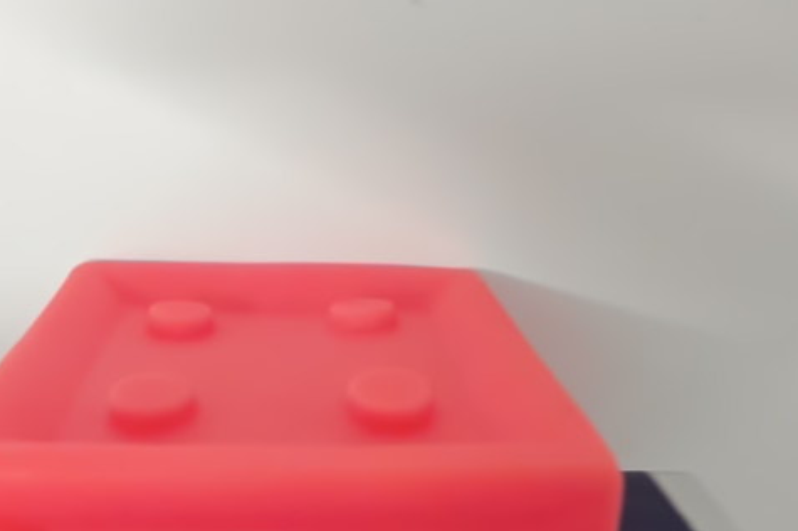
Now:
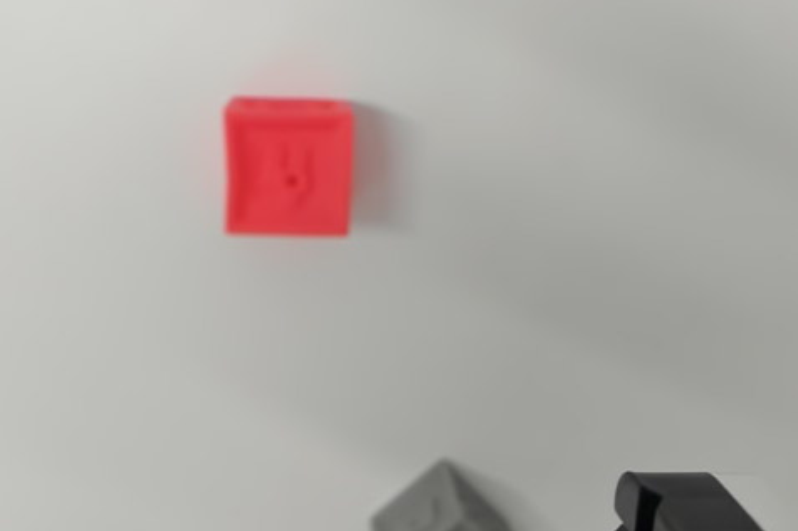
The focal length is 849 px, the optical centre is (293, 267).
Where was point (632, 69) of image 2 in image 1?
out of view
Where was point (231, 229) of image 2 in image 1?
out of view
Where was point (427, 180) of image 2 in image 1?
[746, 516]
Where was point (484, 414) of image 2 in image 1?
out of view
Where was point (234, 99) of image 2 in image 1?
[83, 277]
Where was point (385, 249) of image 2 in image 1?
out of view
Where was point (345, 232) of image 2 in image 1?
out of view
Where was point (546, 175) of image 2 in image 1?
out of view
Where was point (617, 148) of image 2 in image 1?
out of view
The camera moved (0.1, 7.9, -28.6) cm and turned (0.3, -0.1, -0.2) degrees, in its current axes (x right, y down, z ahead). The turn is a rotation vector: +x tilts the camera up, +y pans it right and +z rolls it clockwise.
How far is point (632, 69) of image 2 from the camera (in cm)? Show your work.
Same point in image 1: out of view, so can't triangulate
Depth ~ 39.6 cm
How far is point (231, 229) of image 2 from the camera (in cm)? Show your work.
Same point in image 1: out of view, so can't triangulate
Depth ~ 36.2 cm
